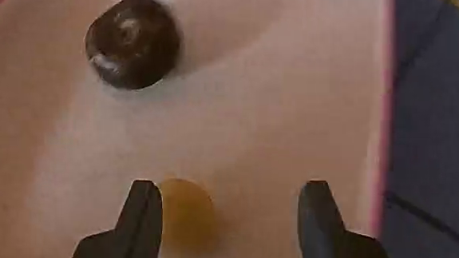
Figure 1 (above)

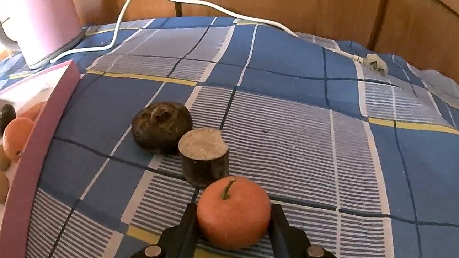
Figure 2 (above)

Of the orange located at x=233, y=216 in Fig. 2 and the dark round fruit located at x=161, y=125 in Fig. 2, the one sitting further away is the dark round fruit.
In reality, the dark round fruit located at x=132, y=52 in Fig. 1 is 4 cm wide.
